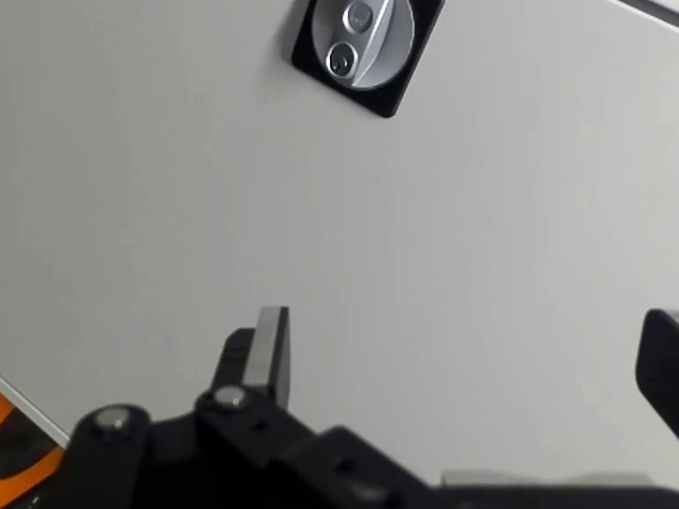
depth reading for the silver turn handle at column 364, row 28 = 0.421 meters.
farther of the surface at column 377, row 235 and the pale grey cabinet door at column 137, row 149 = The pale grey cabinet door at column 137, row 149.
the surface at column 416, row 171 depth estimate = 0.450 meters.
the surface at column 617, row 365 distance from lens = 0.427 meters.
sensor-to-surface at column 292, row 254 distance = 0.518 meters.
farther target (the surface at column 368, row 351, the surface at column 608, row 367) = The surface at column 368, row 351.
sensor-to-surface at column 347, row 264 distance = 0.498 meters.
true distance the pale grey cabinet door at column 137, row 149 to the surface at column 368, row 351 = 0.268 meters.
